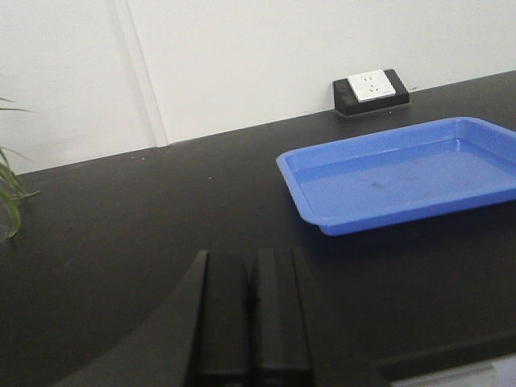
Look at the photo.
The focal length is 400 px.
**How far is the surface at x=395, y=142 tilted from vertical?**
19 deg

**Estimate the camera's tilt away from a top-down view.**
66 deg

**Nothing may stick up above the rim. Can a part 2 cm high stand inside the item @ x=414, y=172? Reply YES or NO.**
YES

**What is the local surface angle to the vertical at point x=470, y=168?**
89 deg

